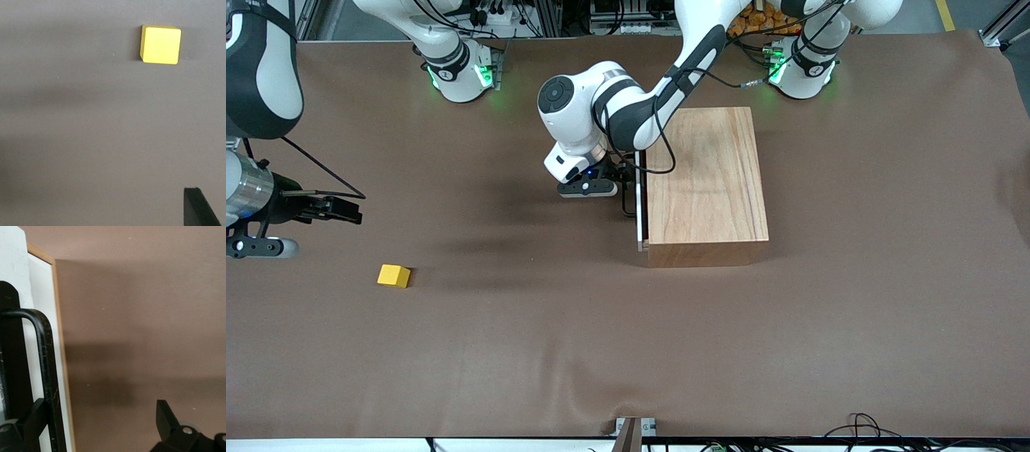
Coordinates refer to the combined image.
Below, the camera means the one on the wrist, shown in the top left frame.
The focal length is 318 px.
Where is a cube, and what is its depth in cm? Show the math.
Position in the image: (160, 43)
Endpoints: (140, 43), (180, 46)
Span in the image = √((180 − 140)² + (46 − 43)²) = 40 px
Real span ≈ 5.6 cm
Distance = focal length × real span ÷ span in the image = 318 × 5.6 ÷ 40 = 44.5 cm
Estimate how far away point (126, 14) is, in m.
0.475
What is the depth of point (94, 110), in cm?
51.2
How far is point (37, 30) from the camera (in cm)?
48.1
